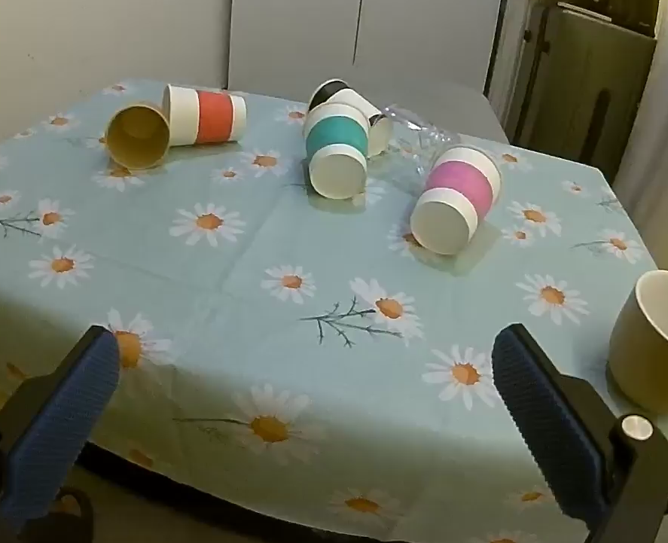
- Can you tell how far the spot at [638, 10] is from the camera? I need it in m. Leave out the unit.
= 0.889
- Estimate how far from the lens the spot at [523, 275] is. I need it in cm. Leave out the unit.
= 38.2
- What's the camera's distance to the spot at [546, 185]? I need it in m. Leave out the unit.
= 0.536
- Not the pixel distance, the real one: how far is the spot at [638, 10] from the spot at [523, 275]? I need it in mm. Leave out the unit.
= 1068
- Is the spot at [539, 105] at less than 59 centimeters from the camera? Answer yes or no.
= No
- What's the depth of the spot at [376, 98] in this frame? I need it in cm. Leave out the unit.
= 83.8
